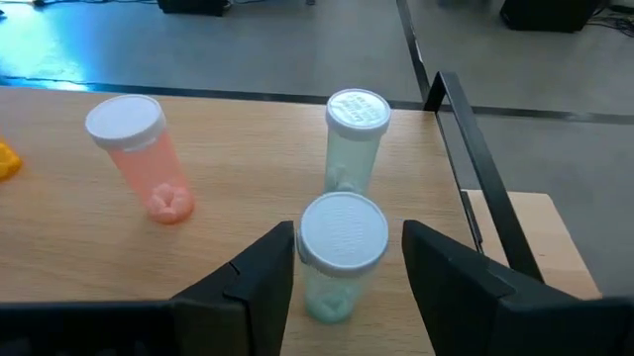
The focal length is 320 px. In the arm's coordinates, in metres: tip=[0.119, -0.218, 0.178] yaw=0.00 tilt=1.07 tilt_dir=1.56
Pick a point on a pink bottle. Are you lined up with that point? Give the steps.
Pink bottle: at (139, 157)
Going straight down, the gripper lands at: (354, 232)
Offset right in the picture ≈ -0.082 m
Offset up in the picture ≈ 0.027 m
Picture right, in the arm's axes = (cos(yaw), sin(yaw)) = (cos(0.00), sin(0.00)) = (1.000, 0.000)
Picture up, in the arm's axes = (-sin(yaw), cos(yaw)) = (0.000, 1.000)
Move = offset right × picture right + offset up × picture up = -0.082 × (1.000, 0.000) + 0.027 × (0.000, 1.000) = (-0.082, 0.027) m
Target = tip + move = (0.119, -0.218) + (-0.082, 0.027) = (0.037, -0.191) m
Length of the move = √((-0.082)² + 0.027²) = 0.086 m
Lined up (within 0.02 m)? 0.086 ≥ 0.02, so no
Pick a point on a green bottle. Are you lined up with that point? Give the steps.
Green bottle: at (337, 259)
Going straight down, the gripper lands at: (354, 232)
Offset right in the picture ≈ -0.008 m
Offset up in the picture ≈ -0.017 m
Picture right, in the arm's axes = (cos(yaw), sin(yaw)) = (cos(0.00), sin(0.00)) = (1.000, 0.000)
Picture up, in the arm's axes = (-sin(yaw), cos(yaw)) = (0.000, 1.000)
Move = offset right × picture right + offset up × picture up = -0.008 × (1.000, 0.000) + (-0.017) × (0.000, 1.000) = (-0.008, -0.017) m
Target = tip + move = (0.119, -0.218) + (-0.008, -0.017) = (0.111, -0.235) m
Length of the move = √((-0.008)² + (-0.017)²) = 0.019 m
Lined up (within 0.02 m)? 0.019 < 0.02, so yes
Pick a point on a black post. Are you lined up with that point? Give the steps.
Black post: at (488, 172)
Going straight down, the gripper lands at: (354, 232)
Offset right in the picture ≈ 0.068 m
Offset up in the picture ≈ 0.045 m
Picture right, in the arm's axes = (cos(yaw), sin(yaw)) = (cos(0.00), sin(0.00)) = (1.000, 0.000)
Picture up, in the arm's axes = (-sin(yaw), cos(yaw)) = (0.000, 1.000)
Move = offset right × picture right + offset up × picture up = 0.068 × (1.000, 0.000) + 0.045 × (0.000, 1.000) = (0.068, 0.045) m
Target = tip + move = (0.119, -0.218) + (0.068, 0.045) = (0.187, -0.173) m
Length of the move = √(0.068² + 0.045²) = 0.082 m
Lined up (within 0.02 m)? 0.082 ≥ 0.02, so no
